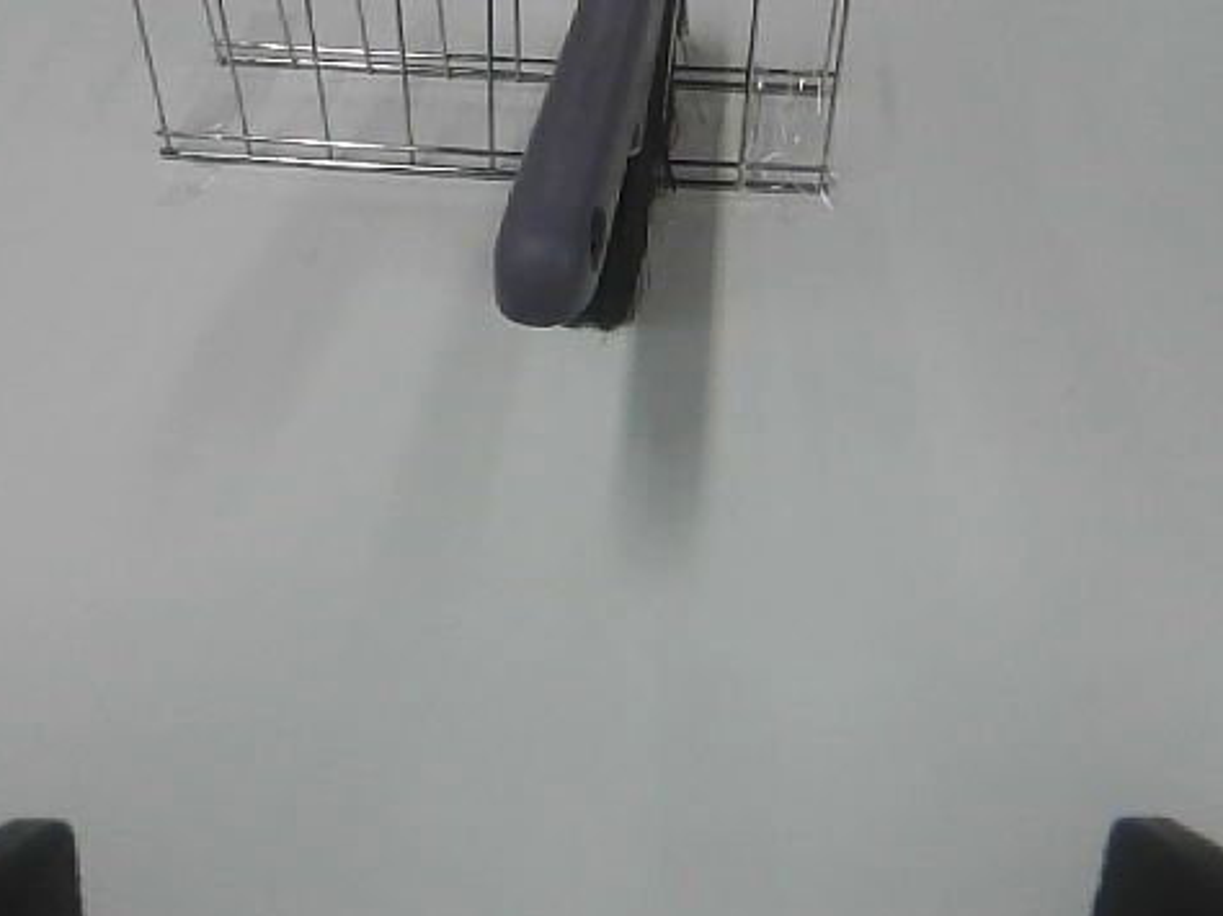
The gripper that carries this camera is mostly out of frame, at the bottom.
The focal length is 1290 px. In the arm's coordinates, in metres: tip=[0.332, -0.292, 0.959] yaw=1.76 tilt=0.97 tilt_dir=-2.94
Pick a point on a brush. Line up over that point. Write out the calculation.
Brush: at (586, 158)
Where the gripper would land: below the picture
Error right in the picture: about 0.002 m
Error up in the picture: about 0.252 m
Picture right, in the arm's axes = (cos(yaw), sin(yaw)) = (cos(1.76), sin(1.76)) = (-0.188, 0.982)
Picture up, in the arm's axes = (-sin(yaw), cos(yaw)) = (-0.982, -0.188)
Move = error right * picture right + error up * picture up = 0.002 * (-0.188, 0.982) + 0.252 * (-0.982, -0.188) = (-0.248, -0.045) m
New position = tip + move = (0.332, -0.292) + (-0.248, -0.045) = (0.084, -0.337) m
Length of the move = sqrt((-0.248)^2 + (-0.045)^2) = 0.252 m
Lined up before moving (within 0.02 m)? 0.252 >= 0.02, so no
